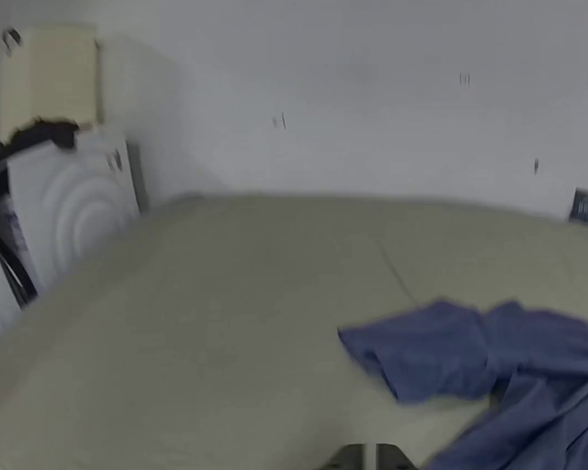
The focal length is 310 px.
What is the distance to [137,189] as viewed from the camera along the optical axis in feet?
4.289

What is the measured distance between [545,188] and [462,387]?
112.7 centimetres

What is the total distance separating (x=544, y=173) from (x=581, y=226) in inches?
11.70

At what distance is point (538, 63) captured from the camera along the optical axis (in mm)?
807

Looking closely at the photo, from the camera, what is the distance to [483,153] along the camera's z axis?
986mm

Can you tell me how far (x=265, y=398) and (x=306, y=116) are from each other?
38.68 inches

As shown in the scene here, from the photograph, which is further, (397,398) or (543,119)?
(543,119)

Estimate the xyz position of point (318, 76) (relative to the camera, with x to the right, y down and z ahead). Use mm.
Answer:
(56, -552, 1020)

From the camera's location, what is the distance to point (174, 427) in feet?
0.860

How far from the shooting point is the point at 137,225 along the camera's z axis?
2.685ft

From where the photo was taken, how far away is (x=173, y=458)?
230mm

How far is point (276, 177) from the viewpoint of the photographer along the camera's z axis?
1.183 m

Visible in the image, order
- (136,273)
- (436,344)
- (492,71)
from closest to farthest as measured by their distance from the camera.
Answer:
(436,344) → (136,273) → (492,71)

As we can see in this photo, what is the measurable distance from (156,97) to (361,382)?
4.187ft

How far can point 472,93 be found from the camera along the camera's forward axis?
36.24 inches

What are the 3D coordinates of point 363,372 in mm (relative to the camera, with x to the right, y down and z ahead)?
(71, 146, 304)

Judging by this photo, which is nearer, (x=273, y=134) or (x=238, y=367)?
(x=238, y=367)

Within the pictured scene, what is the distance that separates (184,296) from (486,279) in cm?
50.2

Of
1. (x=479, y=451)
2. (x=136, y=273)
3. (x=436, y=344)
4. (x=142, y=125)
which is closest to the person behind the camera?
(x=479, y=451)

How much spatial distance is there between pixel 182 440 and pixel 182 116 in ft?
3.822

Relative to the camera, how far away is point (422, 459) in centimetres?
20.1

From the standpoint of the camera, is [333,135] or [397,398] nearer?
[397,398]

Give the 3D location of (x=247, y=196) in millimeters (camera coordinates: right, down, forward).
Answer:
(-145, -120, 970)
